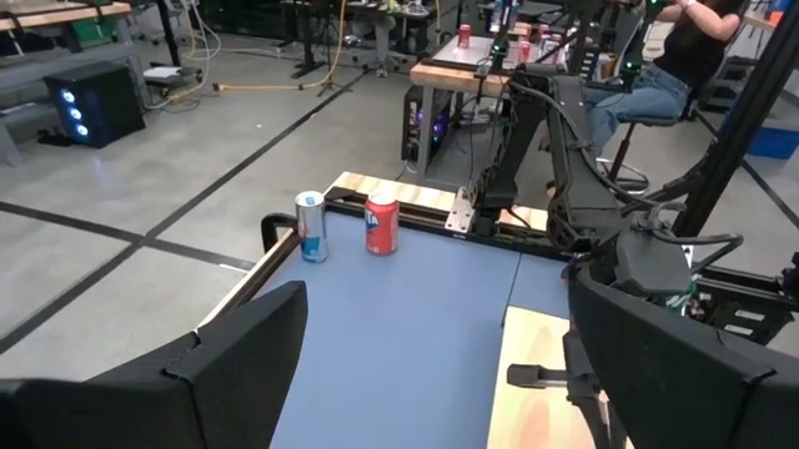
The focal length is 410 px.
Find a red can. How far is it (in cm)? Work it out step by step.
Location: (381, 203)
Edges: (382, 193), (382, 253)
Size in pixels = 253 − 193 = 60 px
True size ≈ 12.4 cm
Distance = focal length × true size ÷ size in pixels = 410 × 12.4 ÷ 60 = 84.7 cm
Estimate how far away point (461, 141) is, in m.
2.997
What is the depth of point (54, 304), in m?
1.780
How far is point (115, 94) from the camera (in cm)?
307.2
